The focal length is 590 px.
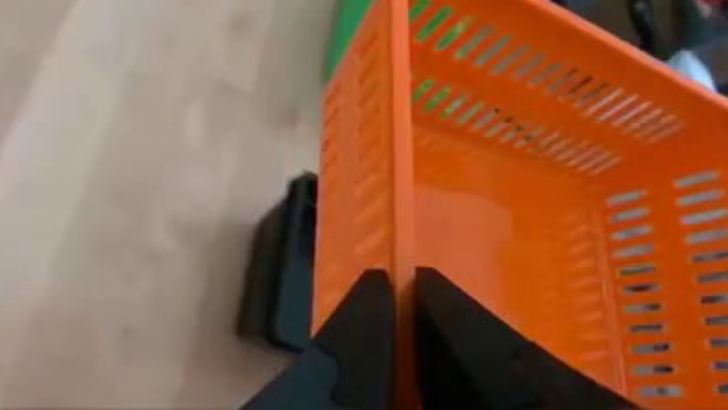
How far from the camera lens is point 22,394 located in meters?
0.28

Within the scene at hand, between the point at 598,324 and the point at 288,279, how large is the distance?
0.582ft

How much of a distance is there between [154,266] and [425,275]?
28.2 cm

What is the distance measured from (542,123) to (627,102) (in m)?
0.03

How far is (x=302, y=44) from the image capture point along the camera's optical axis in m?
0.50

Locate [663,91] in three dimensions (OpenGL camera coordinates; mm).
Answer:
(96, 37, -191)

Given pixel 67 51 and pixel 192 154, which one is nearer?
pixel 67 51

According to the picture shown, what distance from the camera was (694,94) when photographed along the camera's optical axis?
19.2 centimetres

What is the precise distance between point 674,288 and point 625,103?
0.07 m

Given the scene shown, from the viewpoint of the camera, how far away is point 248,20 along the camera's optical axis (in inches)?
18.00

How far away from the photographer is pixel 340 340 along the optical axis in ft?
0.25

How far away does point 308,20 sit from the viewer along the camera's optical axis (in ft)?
1.68

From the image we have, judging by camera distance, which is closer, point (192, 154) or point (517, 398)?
point (517, 398)

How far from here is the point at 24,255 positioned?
0.969 ft

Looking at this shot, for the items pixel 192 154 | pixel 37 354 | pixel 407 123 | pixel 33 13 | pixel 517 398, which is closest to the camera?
pixel 517 398

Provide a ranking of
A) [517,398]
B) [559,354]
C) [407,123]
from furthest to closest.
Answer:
[559,354] > [407,123] > [517,398]

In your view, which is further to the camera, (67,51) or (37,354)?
(67,51)

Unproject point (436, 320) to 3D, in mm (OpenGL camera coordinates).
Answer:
(10, -16, -82)

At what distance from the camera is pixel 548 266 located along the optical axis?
213 mm

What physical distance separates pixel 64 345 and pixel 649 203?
283mm

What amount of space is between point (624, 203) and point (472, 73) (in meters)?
0.09

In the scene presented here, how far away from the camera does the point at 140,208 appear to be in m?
0.35

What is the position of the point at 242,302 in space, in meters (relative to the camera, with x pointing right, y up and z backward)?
(-0.080, -0.064, -0.384)
